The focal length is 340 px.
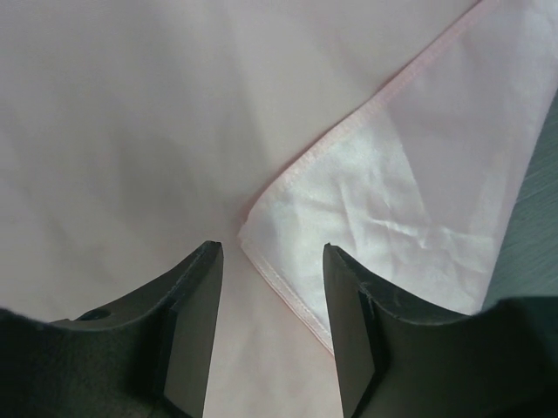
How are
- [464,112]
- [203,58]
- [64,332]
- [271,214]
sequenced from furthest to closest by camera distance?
[464,112] > [271,214] > [203,58] > [64,332]

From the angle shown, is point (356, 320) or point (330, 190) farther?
point (330, 190)

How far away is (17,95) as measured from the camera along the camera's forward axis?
0.428 ft

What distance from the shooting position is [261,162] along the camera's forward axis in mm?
171

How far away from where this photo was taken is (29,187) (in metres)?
0.14

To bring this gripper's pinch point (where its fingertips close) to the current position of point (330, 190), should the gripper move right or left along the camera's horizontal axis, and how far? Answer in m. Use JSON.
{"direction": "right", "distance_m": 0.031}

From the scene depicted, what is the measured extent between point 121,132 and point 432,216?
0.608ft

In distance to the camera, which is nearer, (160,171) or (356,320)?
(356,320)

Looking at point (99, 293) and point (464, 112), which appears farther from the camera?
point (464, 112)

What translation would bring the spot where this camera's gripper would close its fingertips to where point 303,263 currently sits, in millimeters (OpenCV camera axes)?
(17, 11, 42)

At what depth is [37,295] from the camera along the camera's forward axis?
5.78 inches

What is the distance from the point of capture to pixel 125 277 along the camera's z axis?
15.8 cm

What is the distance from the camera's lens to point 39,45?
13.0cm

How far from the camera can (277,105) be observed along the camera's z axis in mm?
168

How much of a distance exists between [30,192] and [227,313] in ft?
0.35

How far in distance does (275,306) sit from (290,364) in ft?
0.13

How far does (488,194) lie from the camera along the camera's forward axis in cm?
23.4

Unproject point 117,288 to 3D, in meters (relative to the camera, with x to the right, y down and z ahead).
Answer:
(-0.075, 0.036, 0.158)

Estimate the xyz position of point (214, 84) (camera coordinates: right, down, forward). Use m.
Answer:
(-0.030, -0.058, 0.155)

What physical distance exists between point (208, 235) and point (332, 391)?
0.440 ft

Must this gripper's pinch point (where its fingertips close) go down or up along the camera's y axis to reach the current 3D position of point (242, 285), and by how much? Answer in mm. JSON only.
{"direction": "down", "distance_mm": 21}

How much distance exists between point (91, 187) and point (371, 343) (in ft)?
0.42

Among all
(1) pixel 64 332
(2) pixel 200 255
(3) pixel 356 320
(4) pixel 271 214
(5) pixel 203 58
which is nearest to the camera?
(1) pixel 64 332

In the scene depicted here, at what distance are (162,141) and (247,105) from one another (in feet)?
0.14

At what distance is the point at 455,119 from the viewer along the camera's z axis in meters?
0.21

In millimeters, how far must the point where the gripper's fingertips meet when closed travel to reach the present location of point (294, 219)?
38

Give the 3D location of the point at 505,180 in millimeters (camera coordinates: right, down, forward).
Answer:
(158, -21, 237)
